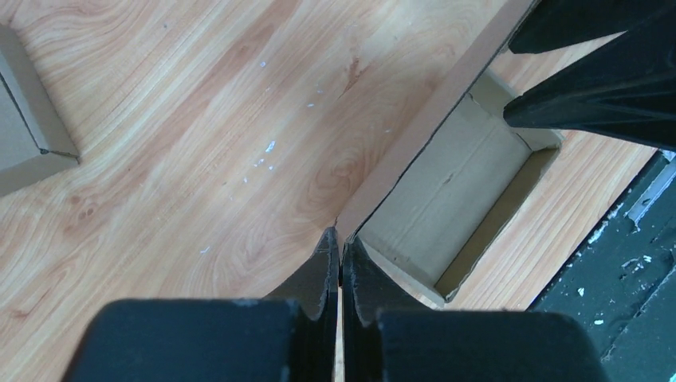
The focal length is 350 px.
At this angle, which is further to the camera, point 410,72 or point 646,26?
point 410,72

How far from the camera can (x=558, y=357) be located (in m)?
0.03

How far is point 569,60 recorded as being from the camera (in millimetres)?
246

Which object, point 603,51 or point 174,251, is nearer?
point 603,51

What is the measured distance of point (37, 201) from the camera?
0.21m

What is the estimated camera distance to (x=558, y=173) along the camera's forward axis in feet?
0.81

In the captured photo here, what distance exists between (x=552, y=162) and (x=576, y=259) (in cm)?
7.7

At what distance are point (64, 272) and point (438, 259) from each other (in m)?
0.24

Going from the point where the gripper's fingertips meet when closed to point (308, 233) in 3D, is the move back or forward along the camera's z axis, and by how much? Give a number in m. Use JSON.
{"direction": "forward", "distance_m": 0.080}

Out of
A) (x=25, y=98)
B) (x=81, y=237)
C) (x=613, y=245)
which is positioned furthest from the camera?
(x=613, y=245)

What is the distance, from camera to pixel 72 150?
20.7 cm

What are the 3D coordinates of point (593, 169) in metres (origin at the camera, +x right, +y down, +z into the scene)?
(0.182, -0.018, 0.249)

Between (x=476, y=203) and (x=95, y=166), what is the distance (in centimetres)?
25.1

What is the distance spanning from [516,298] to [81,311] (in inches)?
11.47

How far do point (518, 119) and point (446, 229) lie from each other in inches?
4.43

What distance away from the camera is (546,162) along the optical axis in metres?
0.23

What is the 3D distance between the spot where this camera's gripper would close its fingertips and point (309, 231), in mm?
83

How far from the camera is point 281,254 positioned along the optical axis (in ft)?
0.75

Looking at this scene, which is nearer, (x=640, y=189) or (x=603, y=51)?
(x=603, y=51)

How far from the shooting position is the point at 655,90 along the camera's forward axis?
0.335ft

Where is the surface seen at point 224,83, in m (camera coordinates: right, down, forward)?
(-0.077, -0.071, 0.221)

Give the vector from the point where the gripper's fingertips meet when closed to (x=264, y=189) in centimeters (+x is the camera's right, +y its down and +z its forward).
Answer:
(-5.1, -2.1, 7.6)

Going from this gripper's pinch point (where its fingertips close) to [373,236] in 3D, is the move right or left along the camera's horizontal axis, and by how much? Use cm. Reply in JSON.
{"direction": "right", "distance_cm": 2.1}

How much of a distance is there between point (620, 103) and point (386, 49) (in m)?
0.15

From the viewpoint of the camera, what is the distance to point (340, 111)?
0.753 feet

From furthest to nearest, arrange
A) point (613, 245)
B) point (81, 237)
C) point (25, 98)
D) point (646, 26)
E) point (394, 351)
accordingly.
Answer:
point (613, 245)
point (81, 237)
point (25, 98)
point (646, 26)
point (394, 351)

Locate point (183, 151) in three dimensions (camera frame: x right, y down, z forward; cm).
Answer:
(-10.3, -2.7, 22.0)
